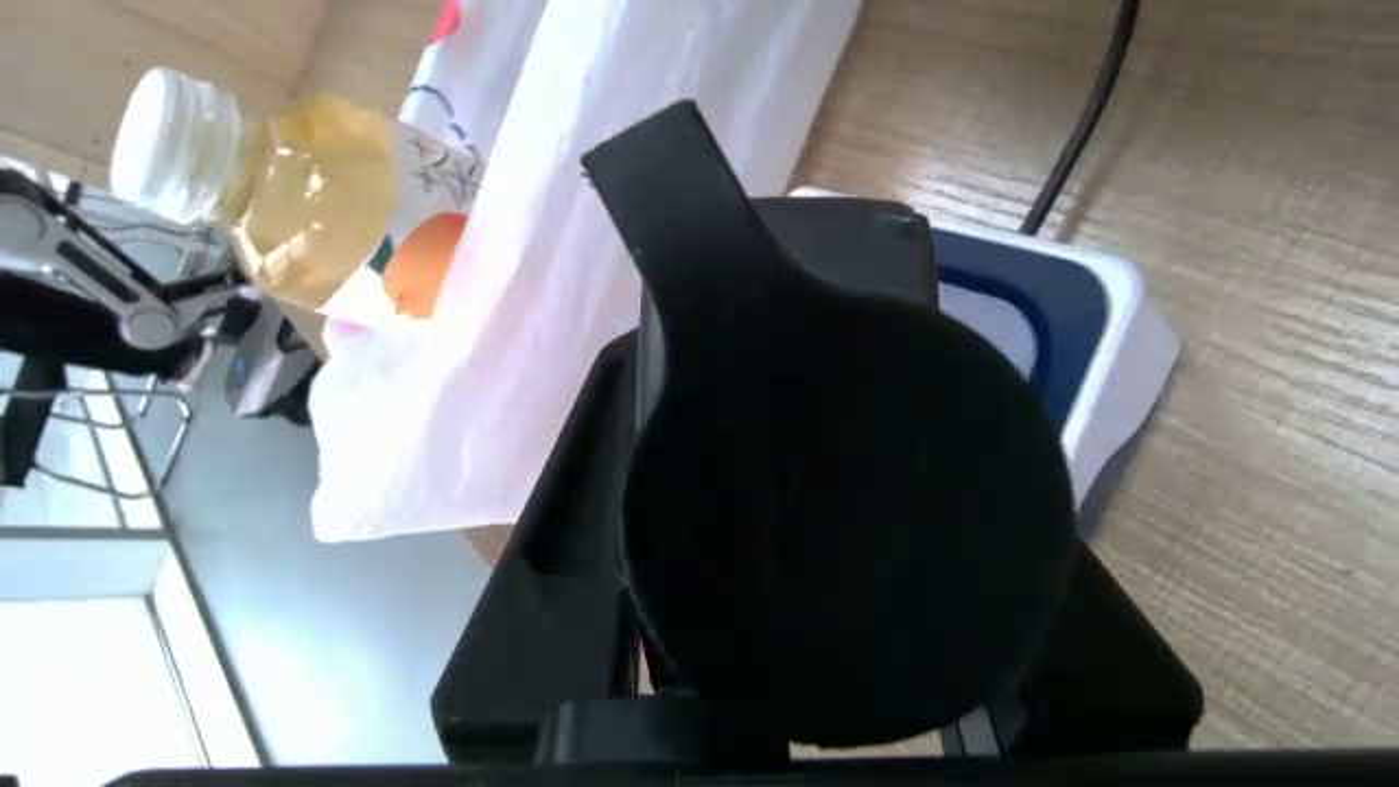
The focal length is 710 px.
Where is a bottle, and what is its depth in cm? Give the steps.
Pixel: (337, 193)
Opposite edges: (251, 281), (323, 95)
Apparent size = sqrt((323 - 251)^2 + (281 - 95)^2) = 199 px
Real size: about 6.2 cm
Distance from the camera = focal length * real size / apparent size = 710 * 6.2 / 199 = 22.1 cm
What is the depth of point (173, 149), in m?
0.18
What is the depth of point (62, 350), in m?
2.29
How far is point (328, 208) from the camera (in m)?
0.20
